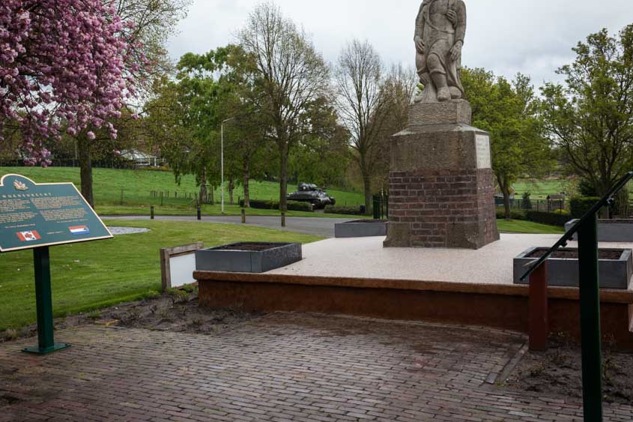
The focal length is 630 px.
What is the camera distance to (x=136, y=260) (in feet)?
53.9

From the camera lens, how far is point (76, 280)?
12419 millimetres

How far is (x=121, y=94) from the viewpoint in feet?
42.8

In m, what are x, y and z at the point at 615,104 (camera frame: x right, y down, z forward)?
(13.50, -4.81, 28.59)

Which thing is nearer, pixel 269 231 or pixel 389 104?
pixel 269 231

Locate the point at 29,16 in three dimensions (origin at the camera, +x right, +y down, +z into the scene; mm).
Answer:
(-5004, -3397, 10677)

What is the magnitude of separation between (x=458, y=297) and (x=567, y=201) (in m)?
45.9

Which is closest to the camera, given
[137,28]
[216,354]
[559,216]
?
[216,354]

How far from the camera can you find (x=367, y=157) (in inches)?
1766

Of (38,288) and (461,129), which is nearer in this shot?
(38,288)

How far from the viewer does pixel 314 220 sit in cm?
3519

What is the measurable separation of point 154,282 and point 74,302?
1.88 meters

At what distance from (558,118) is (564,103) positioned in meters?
0.90

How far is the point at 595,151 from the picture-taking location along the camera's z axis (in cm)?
3067

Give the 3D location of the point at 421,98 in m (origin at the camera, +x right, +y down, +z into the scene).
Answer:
(2.07, -2.22, 12.37)

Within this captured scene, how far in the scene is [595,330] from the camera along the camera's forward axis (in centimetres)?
454

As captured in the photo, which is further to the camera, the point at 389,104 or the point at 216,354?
the point at 389,104

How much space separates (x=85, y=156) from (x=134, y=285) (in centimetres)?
1427

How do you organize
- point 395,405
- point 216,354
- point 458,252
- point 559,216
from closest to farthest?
point 395,405 < point 216,354 < point 458,252 < point 559,216

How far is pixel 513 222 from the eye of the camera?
3865cm

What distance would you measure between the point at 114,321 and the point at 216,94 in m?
46.6

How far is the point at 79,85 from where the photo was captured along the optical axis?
1205cm

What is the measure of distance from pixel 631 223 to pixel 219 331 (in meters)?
8.43
